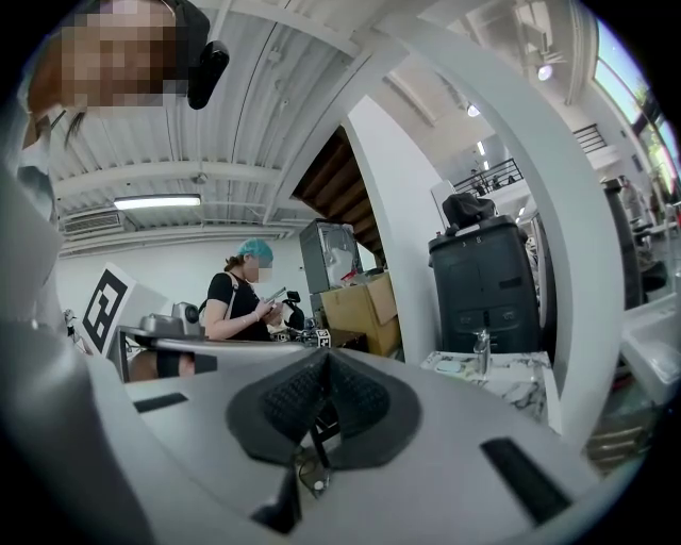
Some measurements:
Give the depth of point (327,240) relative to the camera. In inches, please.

Point (327,240) sits about 69.5 in away.

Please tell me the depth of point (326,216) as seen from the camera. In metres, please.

It's roughly 2.519 m from the lens.

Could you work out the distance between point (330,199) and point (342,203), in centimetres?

Straight line: 20.4 cm.

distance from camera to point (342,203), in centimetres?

It's 226.7 cm away.

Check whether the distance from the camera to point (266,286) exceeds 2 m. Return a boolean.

True

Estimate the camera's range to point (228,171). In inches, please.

The depth is 59.1 in.

